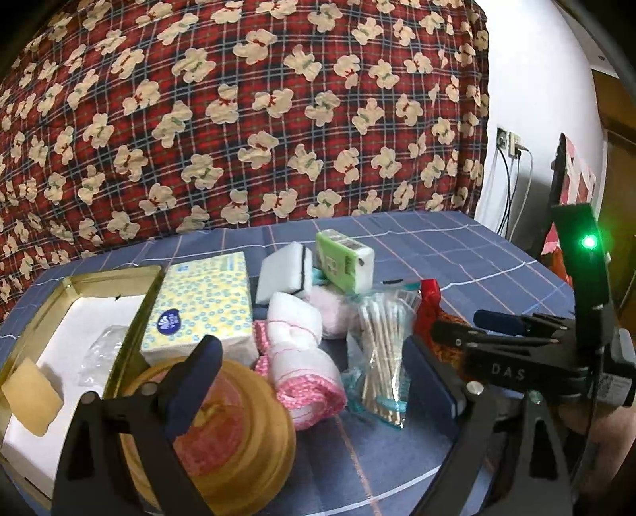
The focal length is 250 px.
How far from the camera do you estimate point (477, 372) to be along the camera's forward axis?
0.346ft

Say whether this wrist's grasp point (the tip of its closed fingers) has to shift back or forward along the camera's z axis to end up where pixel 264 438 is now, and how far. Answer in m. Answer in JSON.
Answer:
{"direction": "back", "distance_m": 0.032}

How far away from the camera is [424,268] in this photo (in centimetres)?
33.5

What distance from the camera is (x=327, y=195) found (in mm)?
497

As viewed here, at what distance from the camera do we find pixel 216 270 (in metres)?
0.226

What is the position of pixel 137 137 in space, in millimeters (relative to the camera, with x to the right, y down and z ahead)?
(-303, -234, 296)

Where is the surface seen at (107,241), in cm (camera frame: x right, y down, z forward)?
(-43.1, -6.5, 37.9)

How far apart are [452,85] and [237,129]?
0.545 metres

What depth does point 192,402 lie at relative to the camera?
7.3 cm

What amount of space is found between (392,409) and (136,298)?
30.6cm

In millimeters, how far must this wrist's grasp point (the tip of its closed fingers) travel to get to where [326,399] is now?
49

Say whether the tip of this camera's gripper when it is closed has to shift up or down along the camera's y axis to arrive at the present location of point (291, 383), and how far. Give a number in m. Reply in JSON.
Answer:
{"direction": "down", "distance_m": 0.030}

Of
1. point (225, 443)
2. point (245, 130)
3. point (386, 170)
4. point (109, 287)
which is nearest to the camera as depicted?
point (225, 443)

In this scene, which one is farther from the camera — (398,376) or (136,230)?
(136,230)

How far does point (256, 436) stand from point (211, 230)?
41.9 cm

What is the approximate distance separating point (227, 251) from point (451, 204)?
60.3 centimetres

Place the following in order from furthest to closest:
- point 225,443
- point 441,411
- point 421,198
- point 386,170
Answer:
point 421,198, point 386,170, point 225,443, point 441,411

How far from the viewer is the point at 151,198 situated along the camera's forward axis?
1.210 feet

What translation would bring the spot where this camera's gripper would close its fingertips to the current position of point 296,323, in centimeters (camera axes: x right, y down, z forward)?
(-1.1, 0.5, 5.2)

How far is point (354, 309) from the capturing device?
18.9 cm

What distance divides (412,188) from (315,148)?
26.4 cm

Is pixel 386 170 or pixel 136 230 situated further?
pixel 386 170

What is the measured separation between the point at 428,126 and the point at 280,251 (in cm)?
49.8

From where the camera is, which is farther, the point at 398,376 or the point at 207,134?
the point at 207,134

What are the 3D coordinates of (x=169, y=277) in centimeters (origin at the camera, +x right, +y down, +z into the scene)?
(-14.4, 0.6, 21.8)

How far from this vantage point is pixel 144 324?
169mm

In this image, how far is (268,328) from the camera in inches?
7.02
